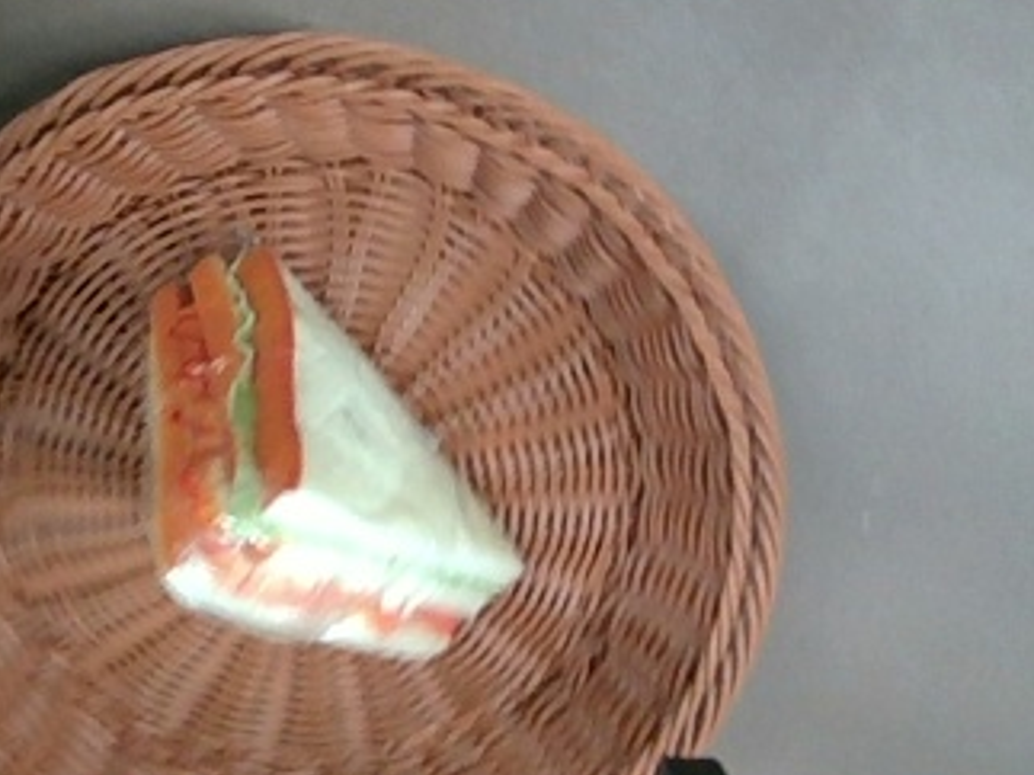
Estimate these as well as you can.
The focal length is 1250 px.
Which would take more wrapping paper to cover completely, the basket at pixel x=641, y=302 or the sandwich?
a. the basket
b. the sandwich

a

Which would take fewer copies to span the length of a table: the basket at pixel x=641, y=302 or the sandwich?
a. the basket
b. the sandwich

a

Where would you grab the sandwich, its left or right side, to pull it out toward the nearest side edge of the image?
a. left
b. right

a

